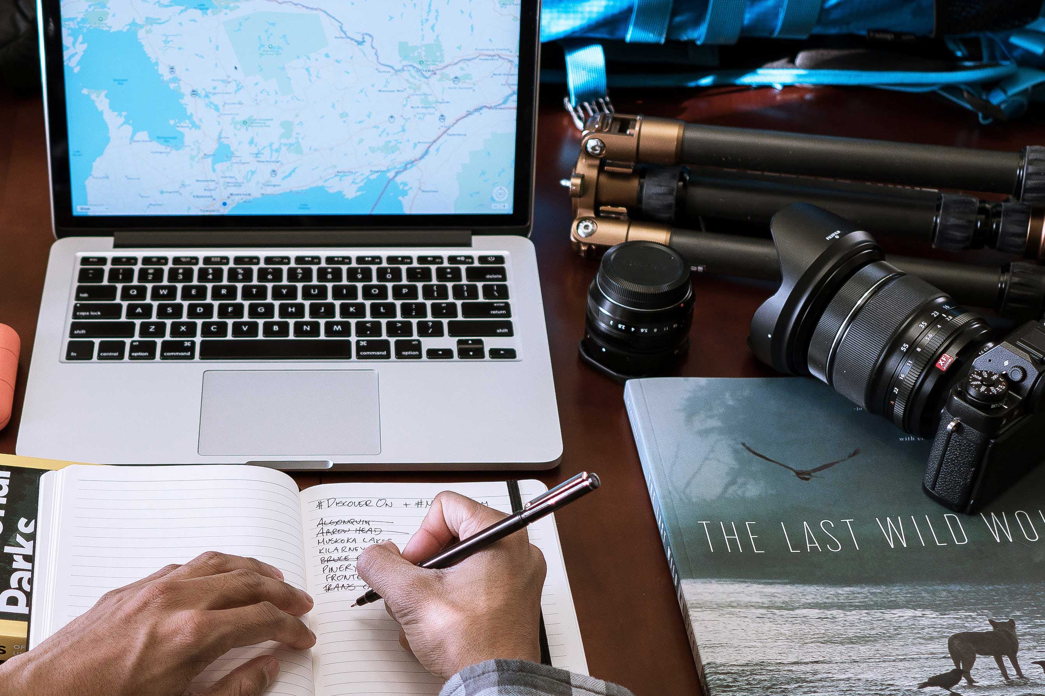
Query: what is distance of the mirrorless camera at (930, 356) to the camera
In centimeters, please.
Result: 87.0
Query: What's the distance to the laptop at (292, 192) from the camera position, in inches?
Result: 39.9
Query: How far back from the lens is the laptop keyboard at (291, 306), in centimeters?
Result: 98.9
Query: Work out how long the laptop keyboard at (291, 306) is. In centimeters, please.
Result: 26.3
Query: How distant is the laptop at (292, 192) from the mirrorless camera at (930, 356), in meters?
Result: 0.381
